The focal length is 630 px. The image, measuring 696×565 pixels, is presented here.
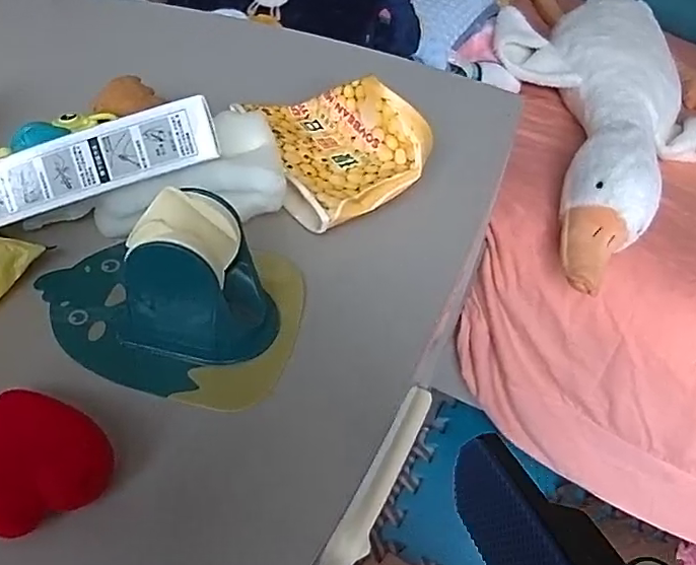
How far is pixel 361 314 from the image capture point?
0.807 feet

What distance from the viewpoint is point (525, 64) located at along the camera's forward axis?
0.989 m

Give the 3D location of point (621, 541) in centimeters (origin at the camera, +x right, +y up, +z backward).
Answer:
(50.7, -44.3, -96.5)

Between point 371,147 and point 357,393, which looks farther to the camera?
point 371,147

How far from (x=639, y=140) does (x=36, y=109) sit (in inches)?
30.84

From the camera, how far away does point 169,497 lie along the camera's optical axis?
0.178m

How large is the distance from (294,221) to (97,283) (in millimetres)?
93

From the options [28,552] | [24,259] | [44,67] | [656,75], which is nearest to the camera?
[28,552]

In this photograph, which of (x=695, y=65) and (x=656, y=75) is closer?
(x=656, y=75)

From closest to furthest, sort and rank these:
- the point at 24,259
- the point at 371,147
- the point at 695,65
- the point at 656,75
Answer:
the point at 24,259 < the point at 371,147 < the point at 656,75 < the point at 695,65

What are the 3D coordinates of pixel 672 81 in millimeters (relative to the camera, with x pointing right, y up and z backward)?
(609, 347, -986)

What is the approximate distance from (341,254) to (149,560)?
152 mm

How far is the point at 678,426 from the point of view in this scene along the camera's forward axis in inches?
32.77

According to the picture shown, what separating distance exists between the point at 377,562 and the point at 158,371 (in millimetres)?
820

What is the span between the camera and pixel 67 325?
218mm

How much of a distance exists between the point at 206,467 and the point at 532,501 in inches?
4.85

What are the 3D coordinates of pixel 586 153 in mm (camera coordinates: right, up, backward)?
(332, 168, -795)

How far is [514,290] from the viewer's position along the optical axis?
0.829 m

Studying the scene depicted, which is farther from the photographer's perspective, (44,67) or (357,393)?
(44,67)

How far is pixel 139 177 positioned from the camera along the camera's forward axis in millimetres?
230

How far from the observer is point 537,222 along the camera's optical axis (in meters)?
0.800

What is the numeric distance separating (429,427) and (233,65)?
84.6cm

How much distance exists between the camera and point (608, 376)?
0.840 m
